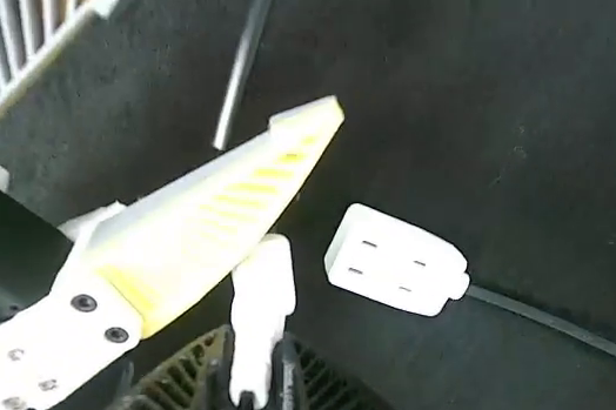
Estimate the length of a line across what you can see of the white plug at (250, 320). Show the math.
Real size ~ 1.4 cm
Endpoints: (230, 320), (284, 322)
Apparent size = sqrt((284 - 230)**2 + (322 - 320)**2) = 54 px
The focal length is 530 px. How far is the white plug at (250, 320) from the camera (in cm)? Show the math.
Distance = focal length * real size / apparent size = 530 * 1.4 / 54 = 13.7 cm
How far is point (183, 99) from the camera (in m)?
0.20
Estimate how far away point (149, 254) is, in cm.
13.2
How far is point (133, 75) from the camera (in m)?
0.20
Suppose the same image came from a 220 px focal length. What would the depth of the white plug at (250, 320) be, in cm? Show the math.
Distance = focal length * real size / apparent size = 220 * 1.4 / 54 = 5.7 cm
